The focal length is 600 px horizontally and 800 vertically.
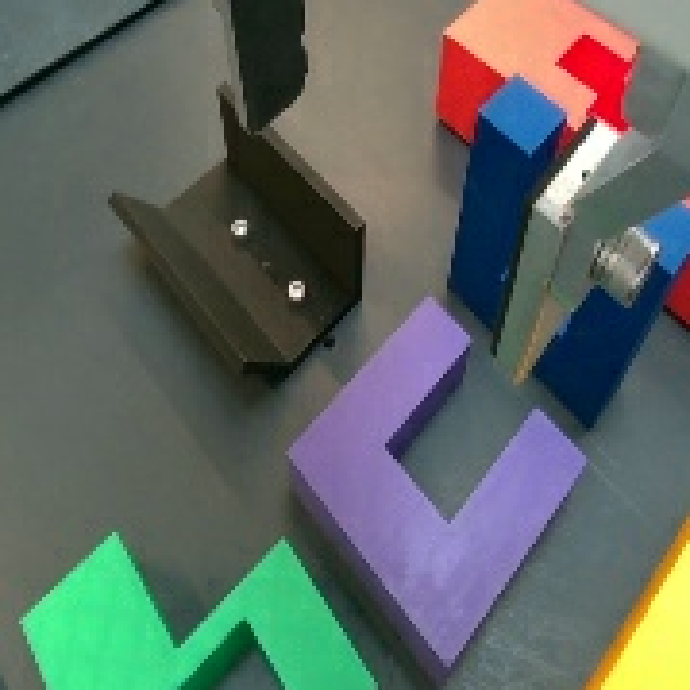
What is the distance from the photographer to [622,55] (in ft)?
1.188

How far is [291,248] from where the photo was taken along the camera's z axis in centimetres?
36.0

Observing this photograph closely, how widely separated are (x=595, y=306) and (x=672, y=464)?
0.294 ft

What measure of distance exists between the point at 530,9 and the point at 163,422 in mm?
297

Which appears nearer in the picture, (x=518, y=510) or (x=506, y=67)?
(x=518, y=510)

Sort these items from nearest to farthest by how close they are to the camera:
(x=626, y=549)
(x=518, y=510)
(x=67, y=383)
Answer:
(x=518, y=510)
(x=626, y=549)
(x=67, y=383)

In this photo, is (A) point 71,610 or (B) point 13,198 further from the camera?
(B) point 13,198

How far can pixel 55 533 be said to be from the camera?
29.5cm

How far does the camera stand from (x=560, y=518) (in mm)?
296

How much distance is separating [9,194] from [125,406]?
0.154m

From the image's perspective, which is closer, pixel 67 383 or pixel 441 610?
pixel 441 610

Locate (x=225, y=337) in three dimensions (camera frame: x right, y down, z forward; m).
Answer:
(-0.059, -0.003, 0.297)

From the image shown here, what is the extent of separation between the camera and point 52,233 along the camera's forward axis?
37.5 centimetres

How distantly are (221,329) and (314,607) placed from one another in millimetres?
111

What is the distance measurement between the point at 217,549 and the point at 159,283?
131 millimetres

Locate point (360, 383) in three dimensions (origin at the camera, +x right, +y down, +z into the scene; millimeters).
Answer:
(8, 14, 295)

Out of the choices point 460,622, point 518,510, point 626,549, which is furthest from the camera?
point 626,549

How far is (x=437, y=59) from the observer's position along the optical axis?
445mm

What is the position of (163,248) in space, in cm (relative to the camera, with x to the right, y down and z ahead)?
(-9.9, -3.9, 32.8)

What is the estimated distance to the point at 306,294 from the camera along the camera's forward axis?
0.346 meters

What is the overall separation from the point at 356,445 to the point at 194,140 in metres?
0.218

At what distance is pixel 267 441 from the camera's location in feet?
1.034

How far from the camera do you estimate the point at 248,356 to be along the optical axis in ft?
0.977
